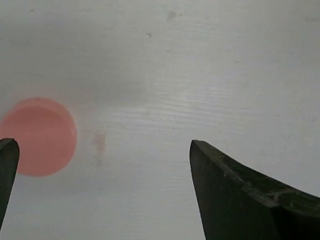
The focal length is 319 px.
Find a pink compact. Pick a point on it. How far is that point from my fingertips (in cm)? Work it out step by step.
Where the fingertips would meet: at (102, 146), depth ≈ 14.9 cm
Pink compact: at (36, 136), depth ≈ 21.9 cm
Ahead = object depth - fingertip depth = 21.9 - 14.9 = 7.0 cm
Right of the fingertips ≈ -4.8 cm
Down from the fingertips ≈ 0.1 cm
Straight-line distance = √(ahead² + right² + down²) = √(7.0² + (-4.8)² + 0.1²) = 8.5 cm
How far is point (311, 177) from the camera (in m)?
0.267
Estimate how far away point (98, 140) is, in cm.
24.1
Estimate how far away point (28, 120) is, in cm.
21.5
